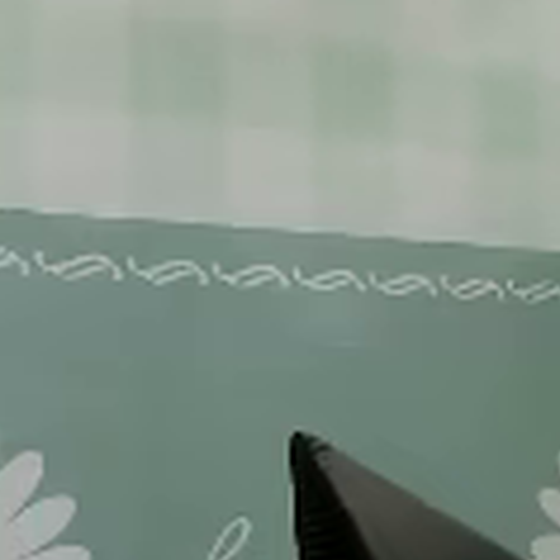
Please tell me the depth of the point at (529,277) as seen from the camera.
~50.2 cm
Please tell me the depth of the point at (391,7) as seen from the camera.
~48.4 cm
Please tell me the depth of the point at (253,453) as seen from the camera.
~42.6 cm
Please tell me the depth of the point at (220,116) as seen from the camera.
~43.8 cm
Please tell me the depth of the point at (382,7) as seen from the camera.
~48.1 cm
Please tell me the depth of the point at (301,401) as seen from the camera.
~43.9 cm
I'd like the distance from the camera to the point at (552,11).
~52.7 cm
